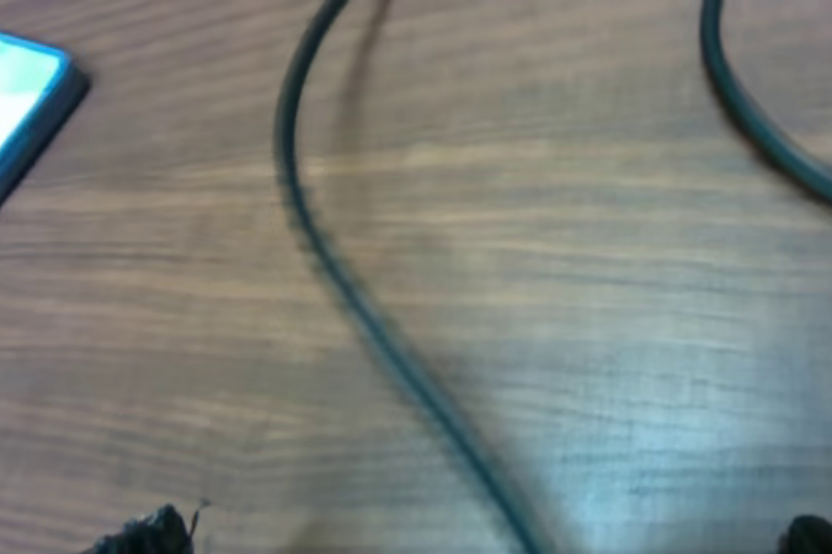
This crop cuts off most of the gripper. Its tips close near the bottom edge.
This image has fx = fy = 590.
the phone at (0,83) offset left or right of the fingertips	16.7 cm left
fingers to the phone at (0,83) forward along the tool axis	13.9 cm
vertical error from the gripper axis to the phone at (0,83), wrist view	6.4 cm up
